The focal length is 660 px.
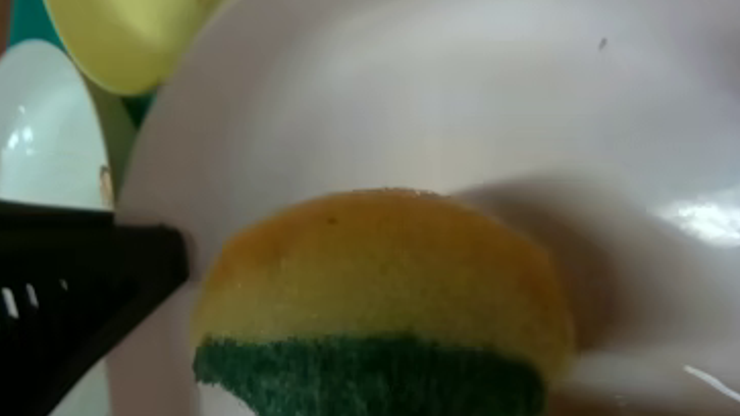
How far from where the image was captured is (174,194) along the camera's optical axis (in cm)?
15.6

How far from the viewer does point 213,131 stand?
0.148 metres

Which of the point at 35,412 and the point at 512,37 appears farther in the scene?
the point at 35,412

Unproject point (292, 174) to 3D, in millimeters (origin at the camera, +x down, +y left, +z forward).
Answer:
(-8, 17, 148)

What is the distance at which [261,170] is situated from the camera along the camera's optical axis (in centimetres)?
15.2

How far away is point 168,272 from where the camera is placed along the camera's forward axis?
6.36 inches

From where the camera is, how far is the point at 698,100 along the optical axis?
95 millimetres

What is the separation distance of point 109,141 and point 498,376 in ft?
0.528

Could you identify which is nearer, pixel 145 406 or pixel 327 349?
pixel 327 349

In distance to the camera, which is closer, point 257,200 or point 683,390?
point 683,390

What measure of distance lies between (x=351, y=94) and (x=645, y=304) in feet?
0.219

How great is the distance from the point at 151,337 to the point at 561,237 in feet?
0.357

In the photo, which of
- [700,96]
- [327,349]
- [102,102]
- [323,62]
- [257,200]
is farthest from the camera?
[102,102]

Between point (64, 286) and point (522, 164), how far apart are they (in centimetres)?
10.2

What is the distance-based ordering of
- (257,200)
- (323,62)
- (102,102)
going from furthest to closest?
(102,102) > (257,200) > (323,62)

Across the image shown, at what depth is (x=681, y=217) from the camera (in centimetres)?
9.9

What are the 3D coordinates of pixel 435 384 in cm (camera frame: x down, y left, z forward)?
(1.9, -0.7, 7.2)

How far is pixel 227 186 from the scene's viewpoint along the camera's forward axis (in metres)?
0.156

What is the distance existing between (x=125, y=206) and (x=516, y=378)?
0.364ft

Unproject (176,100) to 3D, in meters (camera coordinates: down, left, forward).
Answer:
(-0.023, 0.042, 0.142)

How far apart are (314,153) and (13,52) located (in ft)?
0.610

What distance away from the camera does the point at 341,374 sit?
72mm

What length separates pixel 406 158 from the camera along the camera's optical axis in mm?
130
